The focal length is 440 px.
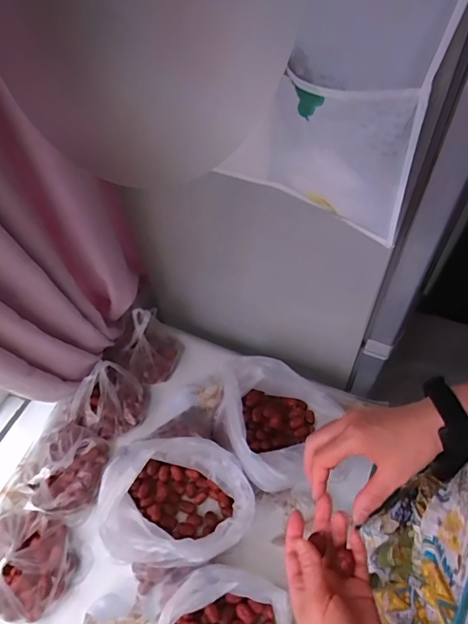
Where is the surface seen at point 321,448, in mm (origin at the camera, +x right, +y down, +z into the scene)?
(85, 131, 425)

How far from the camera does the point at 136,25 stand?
0.504m

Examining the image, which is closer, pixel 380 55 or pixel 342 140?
pixel 342 140

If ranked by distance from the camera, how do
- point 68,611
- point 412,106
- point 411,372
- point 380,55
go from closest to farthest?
point 412,106 → point 380,55 → point 68,611 → point 411,372

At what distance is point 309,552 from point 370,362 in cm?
53.2

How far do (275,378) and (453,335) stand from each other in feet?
3.241

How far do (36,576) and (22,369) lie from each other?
12.97 inches

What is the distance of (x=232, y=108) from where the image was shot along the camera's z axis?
55.2 centimetres

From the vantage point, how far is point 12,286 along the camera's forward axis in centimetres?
57.8

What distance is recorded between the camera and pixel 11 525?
732 mm

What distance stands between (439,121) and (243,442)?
52.5cm

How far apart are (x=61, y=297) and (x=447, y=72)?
564 millimetres

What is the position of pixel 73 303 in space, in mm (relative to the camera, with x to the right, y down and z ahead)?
(-256, -14, 704)

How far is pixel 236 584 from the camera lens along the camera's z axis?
0.636 m

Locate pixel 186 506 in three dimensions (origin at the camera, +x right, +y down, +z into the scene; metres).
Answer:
(-0.083, 0.344, 0.778)

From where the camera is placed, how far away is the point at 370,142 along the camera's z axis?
453 millimetres

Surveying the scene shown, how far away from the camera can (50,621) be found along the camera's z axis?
699 millimetres

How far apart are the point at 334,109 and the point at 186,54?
19.2cm

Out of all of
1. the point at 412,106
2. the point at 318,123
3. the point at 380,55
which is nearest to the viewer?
the point at 412,106

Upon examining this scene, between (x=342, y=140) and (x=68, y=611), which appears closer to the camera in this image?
(x=342, y=140)

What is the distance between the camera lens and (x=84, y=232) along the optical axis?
2.241 ft

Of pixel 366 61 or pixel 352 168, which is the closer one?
pixel 352 168

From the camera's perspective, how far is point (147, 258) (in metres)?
0.953
